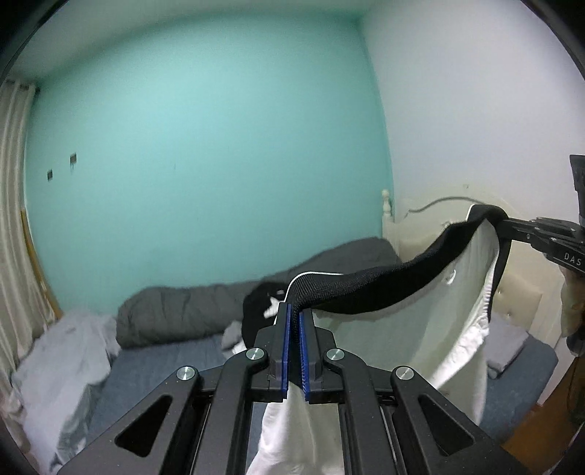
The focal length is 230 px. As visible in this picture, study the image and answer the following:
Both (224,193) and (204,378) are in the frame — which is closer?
(204,378)

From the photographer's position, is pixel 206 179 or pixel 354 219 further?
pixel 354 219

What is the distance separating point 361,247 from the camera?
1359mm

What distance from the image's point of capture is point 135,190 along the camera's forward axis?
3.546 ft

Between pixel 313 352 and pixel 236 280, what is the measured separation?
1.374m

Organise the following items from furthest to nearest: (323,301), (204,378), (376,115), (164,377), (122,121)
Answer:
(376,115)
(122,121)
(164,377)
(323,301)
(204,378)

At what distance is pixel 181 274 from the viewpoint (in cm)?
128.3

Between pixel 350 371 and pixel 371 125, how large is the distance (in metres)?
1.720

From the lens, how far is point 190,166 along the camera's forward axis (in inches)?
45.55

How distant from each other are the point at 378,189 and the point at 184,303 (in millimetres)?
1492

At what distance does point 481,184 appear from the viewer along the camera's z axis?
77.1 cm

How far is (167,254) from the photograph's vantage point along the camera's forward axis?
1.233 meters

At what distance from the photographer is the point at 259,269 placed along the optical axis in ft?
4.669

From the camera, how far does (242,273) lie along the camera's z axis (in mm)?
1396

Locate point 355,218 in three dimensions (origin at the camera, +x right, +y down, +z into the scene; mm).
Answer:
(442, -214, 1541)

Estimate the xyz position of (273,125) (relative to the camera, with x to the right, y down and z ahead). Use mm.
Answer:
(-120, -755, 1233)

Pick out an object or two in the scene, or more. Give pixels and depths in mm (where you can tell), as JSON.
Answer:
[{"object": "black waistband", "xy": [384, 289]}, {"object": "grey rolled duvet", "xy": [183, 311], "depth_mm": 1061}, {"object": "white garment", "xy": [421, 329]}, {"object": "blue sheet", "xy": [165, 369], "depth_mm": 829}]

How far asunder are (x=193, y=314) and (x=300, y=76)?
5.247 feet
